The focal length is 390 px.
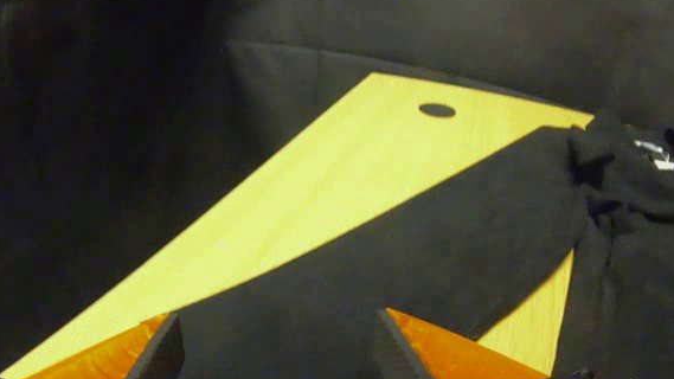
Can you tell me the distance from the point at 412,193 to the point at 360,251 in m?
0.09

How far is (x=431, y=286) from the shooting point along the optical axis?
0.775ft

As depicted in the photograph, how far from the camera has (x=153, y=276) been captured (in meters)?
0.23

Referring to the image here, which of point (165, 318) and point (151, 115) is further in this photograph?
point (151, 115)

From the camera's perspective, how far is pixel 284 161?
368 mm

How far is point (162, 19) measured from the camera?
0.55 meters

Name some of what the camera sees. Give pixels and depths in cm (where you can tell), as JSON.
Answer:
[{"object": "black garment", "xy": [659, 249]}, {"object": "desk", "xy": [339, 165], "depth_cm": 36.3}]

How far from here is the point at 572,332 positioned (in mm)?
196

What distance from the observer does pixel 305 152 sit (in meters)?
0.39

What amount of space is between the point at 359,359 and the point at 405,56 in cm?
72.6

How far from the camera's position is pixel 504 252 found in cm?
26.2

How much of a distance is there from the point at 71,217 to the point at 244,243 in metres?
0.38

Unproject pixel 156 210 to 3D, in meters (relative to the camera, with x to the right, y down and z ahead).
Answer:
(-0.369, 0.055, 0.711)

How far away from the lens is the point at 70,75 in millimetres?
386

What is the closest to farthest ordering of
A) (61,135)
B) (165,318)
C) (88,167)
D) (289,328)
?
(165,318) < (289,328) < (61,135) < (88,167)

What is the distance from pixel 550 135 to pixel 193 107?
2.296 ft

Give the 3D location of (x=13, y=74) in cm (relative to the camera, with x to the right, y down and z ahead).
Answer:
(-36.5, -14.4, 29.0)

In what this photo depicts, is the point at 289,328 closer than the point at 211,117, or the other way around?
the point at 289,328
